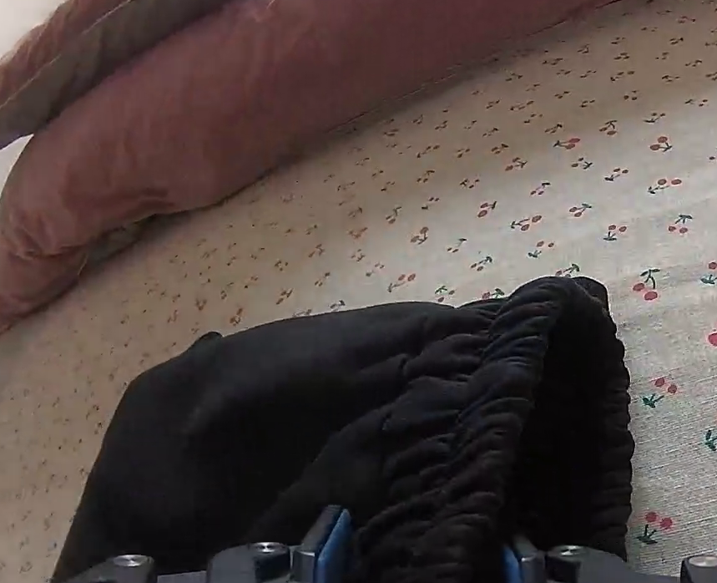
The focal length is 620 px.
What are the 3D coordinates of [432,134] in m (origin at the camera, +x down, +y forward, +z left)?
(-0.124, 0.476, -0.056)

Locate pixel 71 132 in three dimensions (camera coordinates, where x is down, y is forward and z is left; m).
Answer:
(-0.203, 0.691, 0.352)

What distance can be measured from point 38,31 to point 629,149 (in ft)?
2.346

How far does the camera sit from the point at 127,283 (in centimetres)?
66.2

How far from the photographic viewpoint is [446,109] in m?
0.502

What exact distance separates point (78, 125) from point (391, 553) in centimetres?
70.3

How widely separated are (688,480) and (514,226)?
0.596 ft

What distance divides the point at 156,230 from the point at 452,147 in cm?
44.2

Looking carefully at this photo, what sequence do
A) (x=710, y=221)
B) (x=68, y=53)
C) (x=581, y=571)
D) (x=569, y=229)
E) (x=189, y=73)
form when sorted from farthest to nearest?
(x=68, y=53)
(x=189, y=73)
(x=569, y=229)
(x=710, y=221)
(x=581, y=571)

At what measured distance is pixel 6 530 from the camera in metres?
0.445

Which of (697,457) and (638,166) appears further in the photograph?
(638,166)

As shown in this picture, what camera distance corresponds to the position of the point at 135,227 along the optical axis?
2.532 feet

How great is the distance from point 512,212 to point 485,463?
22.8cm

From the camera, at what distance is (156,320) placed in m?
0.533

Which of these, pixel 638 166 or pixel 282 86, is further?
pixel 282 86

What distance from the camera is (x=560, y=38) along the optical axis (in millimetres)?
491

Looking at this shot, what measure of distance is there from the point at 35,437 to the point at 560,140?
525 millimetres

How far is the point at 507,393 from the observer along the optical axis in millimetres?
150

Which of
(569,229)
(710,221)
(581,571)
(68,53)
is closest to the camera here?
(581,571)

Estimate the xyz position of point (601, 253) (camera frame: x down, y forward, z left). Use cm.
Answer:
(-1.9, 27.0, -11.0)

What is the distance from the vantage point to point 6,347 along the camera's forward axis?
805 millimetres

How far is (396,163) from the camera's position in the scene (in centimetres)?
47.2

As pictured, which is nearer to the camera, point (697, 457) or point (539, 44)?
point (697, 457)
